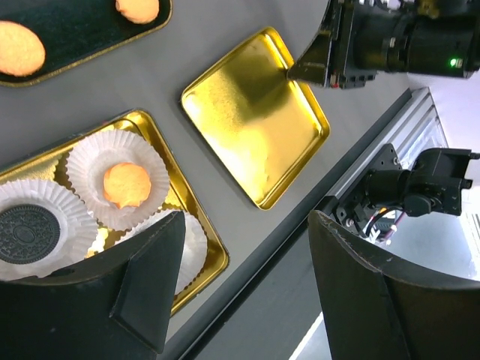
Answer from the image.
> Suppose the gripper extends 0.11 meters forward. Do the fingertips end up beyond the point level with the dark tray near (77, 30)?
No.
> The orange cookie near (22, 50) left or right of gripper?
Left.
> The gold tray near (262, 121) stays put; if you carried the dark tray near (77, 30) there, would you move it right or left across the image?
Right.
